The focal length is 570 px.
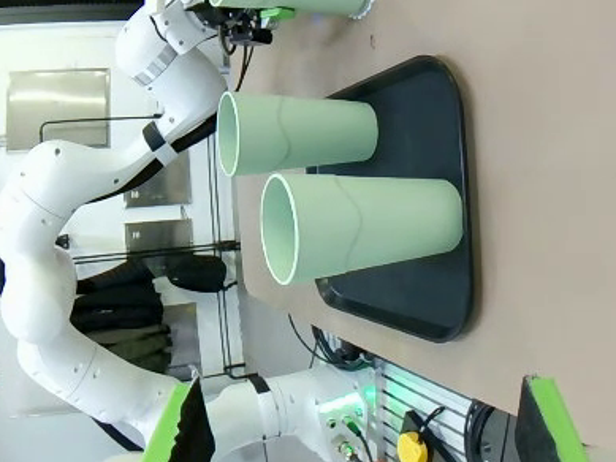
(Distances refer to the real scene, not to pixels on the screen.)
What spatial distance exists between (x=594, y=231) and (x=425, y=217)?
14.6cm

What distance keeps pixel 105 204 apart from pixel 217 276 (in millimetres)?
977

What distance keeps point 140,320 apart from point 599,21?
12.760 ft

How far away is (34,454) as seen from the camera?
3.896 meters

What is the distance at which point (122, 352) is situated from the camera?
3.833 metres

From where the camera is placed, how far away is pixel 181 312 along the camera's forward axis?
416.2cm

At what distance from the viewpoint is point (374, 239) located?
1.437 ft

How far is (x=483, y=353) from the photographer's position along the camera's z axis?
18.40 inches

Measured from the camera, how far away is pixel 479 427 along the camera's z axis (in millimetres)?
680

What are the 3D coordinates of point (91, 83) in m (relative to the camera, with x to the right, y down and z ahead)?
(-1.613, -1.085, 3.928)

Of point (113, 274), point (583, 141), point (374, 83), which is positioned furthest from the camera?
point (113, 274)

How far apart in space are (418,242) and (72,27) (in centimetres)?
417.3

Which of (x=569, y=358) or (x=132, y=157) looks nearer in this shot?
(x=569, y=358)

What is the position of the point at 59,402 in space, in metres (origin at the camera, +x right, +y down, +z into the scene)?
(-1.923, 1.308, 3.980)

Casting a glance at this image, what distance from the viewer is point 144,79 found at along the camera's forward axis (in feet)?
2.470

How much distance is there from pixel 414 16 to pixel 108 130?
3846 millimetres

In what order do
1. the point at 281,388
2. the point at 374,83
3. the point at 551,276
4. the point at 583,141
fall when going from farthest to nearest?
1. the point at 281,388
2. the point at 374,83
3. the point at 551,276
4. the point at 583,141

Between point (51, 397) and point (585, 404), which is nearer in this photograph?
point (585, 404)

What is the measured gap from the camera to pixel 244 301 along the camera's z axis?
4241 mm

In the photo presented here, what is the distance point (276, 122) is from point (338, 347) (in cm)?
58.2

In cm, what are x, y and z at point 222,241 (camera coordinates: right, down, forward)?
(-64.9, 7.8, 430.1)

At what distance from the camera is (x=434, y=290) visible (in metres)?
0.528

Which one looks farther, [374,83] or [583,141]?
[374,83]
